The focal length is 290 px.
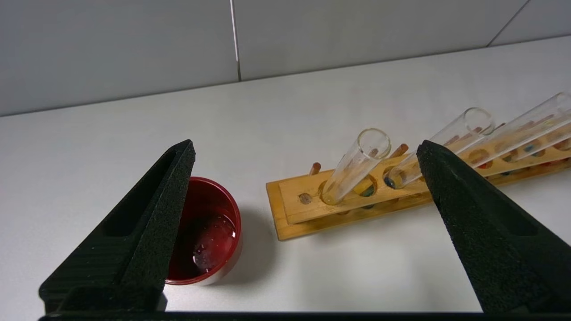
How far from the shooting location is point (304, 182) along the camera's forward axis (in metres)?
0.242

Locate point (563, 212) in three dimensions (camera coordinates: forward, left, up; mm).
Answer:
(347, -342, -66)

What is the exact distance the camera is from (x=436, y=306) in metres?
0.290

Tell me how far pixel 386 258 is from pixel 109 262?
0.975ft

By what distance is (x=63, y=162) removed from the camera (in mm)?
332

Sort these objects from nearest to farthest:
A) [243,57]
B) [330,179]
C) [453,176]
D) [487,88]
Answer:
[453,176] → [330,179] → [243,57] → [487,88]

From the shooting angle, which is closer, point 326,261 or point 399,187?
point 399,187

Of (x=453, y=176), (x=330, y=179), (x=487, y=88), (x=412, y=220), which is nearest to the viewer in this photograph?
(x=453, y=176)

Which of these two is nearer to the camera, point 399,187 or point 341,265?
point 399,187

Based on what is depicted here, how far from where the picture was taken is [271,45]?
35.9 cm

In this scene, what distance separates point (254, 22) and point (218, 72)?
8.5cm

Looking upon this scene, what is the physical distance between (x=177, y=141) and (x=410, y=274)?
305 millimetres

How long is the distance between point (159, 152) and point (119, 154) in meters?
0.046

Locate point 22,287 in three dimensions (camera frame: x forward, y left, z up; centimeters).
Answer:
(27.4, 24.9, -12.4)

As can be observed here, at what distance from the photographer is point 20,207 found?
1.008ft

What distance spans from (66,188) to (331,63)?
369mm

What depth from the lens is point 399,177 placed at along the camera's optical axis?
0.251 m

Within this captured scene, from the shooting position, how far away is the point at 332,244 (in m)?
0.310

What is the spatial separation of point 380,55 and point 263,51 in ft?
0.590

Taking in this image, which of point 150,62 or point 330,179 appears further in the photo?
point 150,62

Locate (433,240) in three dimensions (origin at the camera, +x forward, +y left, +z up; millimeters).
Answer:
(320, -169, -91)

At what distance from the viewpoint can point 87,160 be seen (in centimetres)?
33.6

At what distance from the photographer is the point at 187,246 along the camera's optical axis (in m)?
0.294
